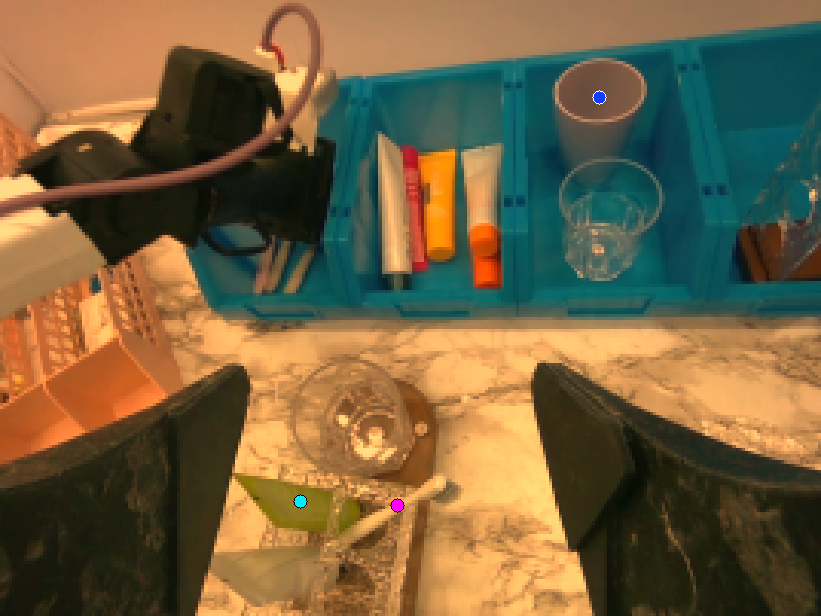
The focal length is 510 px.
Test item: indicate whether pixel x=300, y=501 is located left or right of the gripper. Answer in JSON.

{"answer": "left"}

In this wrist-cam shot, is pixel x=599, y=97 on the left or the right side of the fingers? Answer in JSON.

{"answer": "right"}

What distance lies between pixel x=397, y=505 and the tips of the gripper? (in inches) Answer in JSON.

{"answer_in": 7.6}

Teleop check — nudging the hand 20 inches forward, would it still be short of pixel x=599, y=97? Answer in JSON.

{"answer": false}

